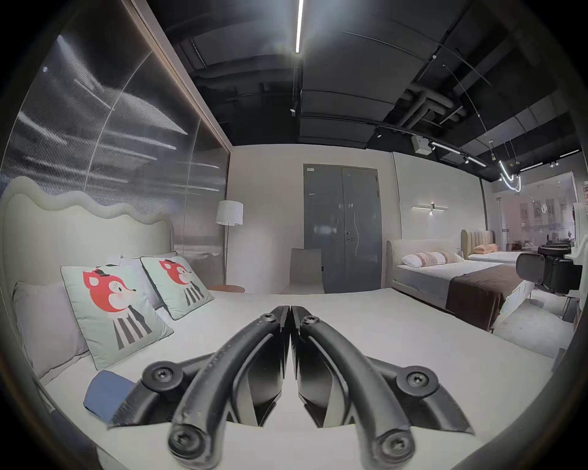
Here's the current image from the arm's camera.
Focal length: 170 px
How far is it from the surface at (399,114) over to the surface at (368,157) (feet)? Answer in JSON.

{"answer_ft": 4.4}

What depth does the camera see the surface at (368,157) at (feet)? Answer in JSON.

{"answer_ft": 9.9}

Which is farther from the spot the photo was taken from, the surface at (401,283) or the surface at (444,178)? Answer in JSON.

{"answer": "surface at (444,178)"}

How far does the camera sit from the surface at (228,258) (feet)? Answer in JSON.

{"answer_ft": 9.1}

